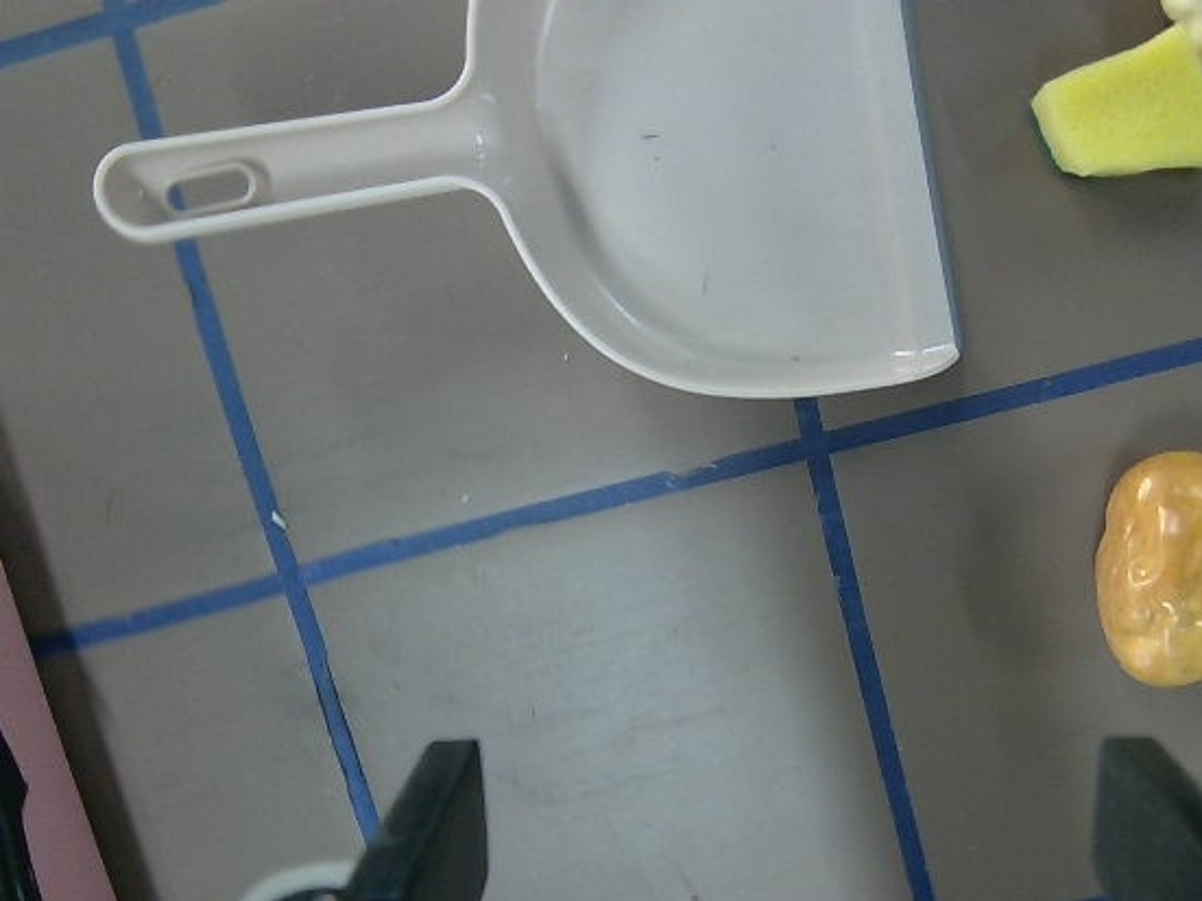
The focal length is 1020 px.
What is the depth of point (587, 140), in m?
0.42
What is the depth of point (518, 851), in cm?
47.3
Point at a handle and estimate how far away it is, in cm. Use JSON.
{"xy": [162, 190], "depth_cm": 35.3}
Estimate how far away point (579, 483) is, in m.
0.44
